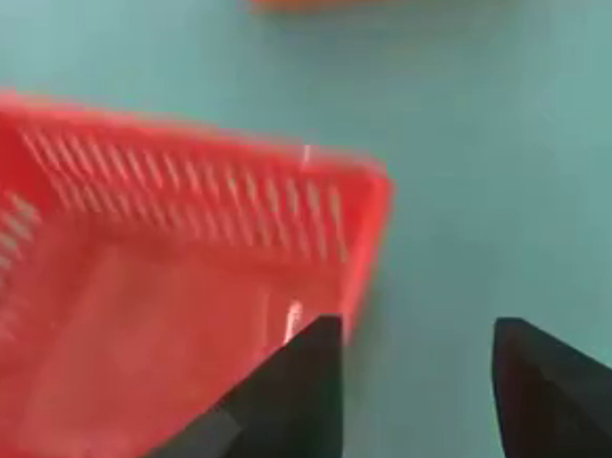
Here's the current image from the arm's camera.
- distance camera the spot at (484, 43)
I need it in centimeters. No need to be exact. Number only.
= 29
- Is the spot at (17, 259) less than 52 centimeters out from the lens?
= Yes
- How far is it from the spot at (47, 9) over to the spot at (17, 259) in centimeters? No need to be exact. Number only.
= 14
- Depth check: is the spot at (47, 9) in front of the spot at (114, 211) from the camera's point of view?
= No
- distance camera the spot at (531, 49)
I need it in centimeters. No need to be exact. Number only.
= 28
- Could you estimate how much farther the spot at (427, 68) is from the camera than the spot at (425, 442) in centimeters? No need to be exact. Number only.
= 7
